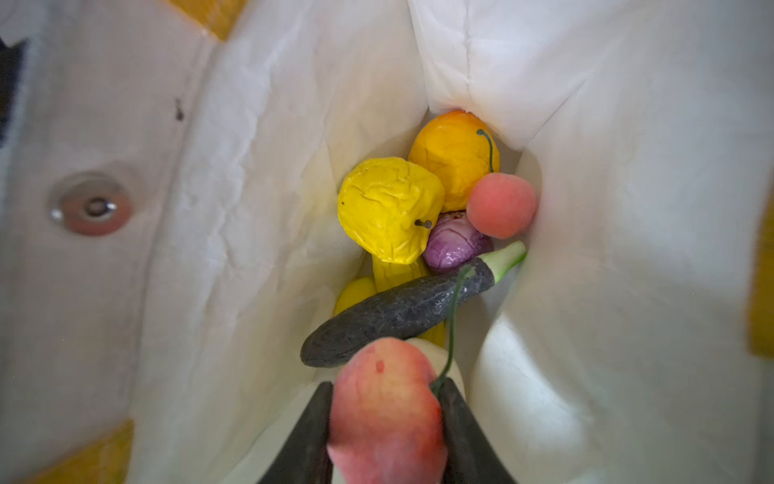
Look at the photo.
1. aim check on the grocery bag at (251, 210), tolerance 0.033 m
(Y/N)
N
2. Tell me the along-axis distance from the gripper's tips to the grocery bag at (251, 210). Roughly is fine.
Approximately 0.05 m.
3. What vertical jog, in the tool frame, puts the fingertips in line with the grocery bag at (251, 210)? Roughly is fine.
Up by 0.05 m.
